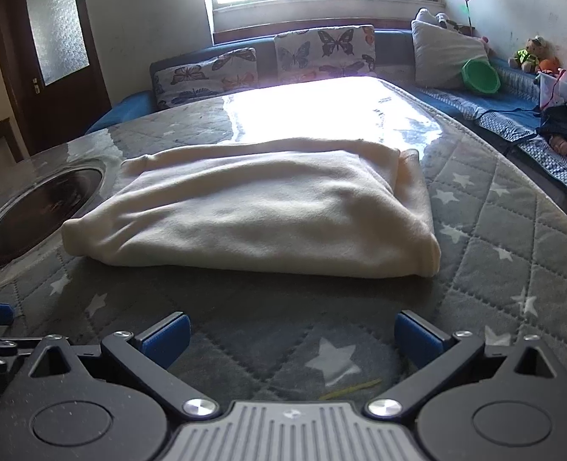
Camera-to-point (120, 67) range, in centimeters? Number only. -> 167.2
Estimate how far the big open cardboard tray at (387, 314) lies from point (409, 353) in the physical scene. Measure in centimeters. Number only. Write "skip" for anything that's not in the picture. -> skip
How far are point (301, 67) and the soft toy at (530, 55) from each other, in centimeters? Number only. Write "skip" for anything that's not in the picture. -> 153.4
